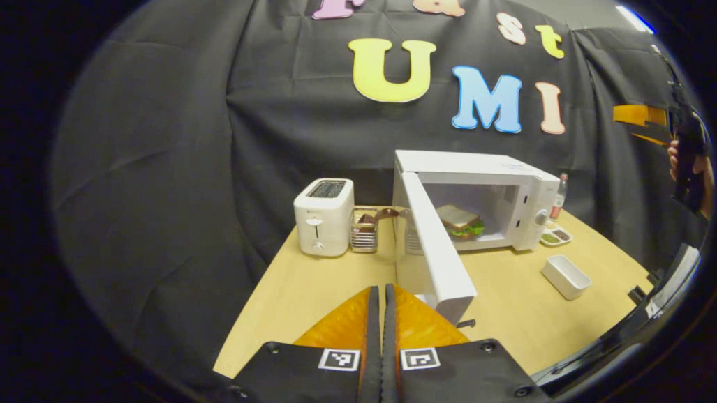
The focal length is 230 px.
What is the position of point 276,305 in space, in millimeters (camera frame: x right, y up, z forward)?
(-182, -254, 411)

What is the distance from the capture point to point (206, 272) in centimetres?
63.3

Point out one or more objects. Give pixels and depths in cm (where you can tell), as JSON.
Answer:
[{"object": "white toaster", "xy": [323, 214], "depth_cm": 53.3}, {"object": "empty white rectangular tray", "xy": [566, 275]}, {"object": "sandwich", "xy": [459, 221], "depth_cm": 62.0}, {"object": "small dish", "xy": [556, 236], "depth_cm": 56.5}, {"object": "clear bottle", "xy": [560, 197]}, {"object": "small wire basket", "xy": [365, 231]}]

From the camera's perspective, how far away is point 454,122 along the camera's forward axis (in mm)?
802

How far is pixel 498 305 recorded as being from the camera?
37.2 cm

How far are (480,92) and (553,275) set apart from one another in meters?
0.84

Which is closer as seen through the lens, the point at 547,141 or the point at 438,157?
the point at 438,157

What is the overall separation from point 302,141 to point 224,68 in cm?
49.1

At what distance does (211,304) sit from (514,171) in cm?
112.7

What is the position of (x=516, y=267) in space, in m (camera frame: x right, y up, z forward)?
(0.429, -0.219, 0.481)

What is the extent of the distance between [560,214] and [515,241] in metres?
0.49

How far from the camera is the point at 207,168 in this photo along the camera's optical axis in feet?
2.11

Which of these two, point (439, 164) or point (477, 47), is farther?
point (477, 47)

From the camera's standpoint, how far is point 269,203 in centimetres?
89.0

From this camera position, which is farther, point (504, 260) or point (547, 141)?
point (547, 141)

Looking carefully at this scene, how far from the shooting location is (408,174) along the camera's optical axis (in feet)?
1.46

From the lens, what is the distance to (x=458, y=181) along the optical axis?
18.41 inches

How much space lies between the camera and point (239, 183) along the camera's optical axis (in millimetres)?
833
